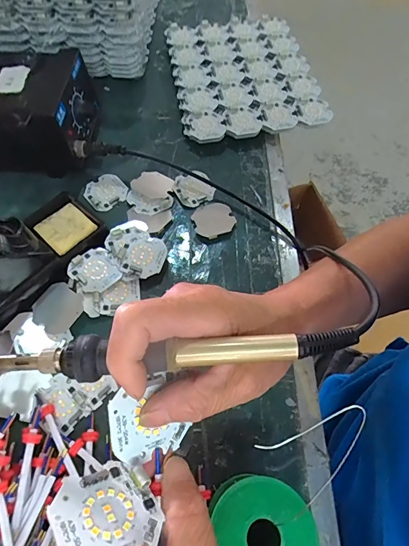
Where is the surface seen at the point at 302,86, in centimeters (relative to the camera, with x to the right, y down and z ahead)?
(13.2, -25.0, 49.0)

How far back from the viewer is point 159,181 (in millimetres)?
441

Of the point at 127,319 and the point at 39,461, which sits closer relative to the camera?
the point at 127,319

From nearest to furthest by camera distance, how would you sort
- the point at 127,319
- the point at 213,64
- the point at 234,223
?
1. the point at 127,319
2. the point at 234,223
3. the point at 213,64

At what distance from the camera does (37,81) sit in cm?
39.1

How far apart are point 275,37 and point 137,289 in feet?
1.42

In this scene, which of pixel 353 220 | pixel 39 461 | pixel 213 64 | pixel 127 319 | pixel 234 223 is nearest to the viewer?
pixel 127 319

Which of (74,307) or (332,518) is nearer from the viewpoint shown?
(332,518)

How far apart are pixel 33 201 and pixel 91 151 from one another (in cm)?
9.0

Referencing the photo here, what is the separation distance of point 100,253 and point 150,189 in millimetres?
102

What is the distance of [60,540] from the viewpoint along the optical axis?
148mm

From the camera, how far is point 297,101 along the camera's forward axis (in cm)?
48.2

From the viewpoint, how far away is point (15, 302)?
35.6 centimetres

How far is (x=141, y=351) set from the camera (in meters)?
0.17

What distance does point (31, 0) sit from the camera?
0.42 meters

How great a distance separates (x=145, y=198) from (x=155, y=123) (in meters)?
0.13

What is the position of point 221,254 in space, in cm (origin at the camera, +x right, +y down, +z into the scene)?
(1.9, -2.0, 40.0)

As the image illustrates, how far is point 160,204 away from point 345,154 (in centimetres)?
128.2

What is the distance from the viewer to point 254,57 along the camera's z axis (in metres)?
0.52

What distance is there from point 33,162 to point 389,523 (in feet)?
1.54

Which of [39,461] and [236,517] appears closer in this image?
[236,517]

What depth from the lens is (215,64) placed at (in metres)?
0.51

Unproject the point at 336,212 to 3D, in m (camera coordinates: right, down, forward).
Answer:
(0.484, -0.221, 1.343)
